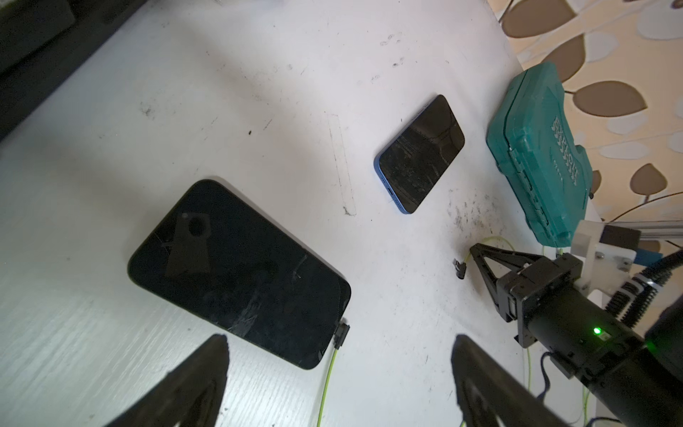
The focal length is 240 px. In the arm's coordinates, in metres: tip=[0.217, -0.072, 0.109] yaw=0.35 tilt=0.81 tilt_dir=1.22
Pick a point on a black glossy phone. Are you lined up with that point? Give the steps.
Black glossy phone: pixel (214, 260)
Spot straight below the gripper: (267, 301)
Gap right in the picture ≈ -0.036 m
Gap up in the picture ≈ 0.028 m
Picture right, in the arm's axes = (cos(yaw), sin(yaw)) = (cos(0.35), sin(0.35)) = (0.939, 0.343)
Picture up, in the arm's axes = (-sin(yaw), cos(yaw)) = (-0.343, 0.939)
Move = gap right × picture right + gap up × picture up = -0.036 × (0.939, 0.343) + 0.028 × (-0.343, 0.939) = (-0.043, 0.014) m
New position = tip + move = (0.217, -0.072) + (-0.043, 0.014) = (0.174, -0.058) m
Length of the move = √((-0.043)² + 0.014²) = 0.045 m
Lined up (within 0.02 m)? 0.045 ≥ 0.02, so no
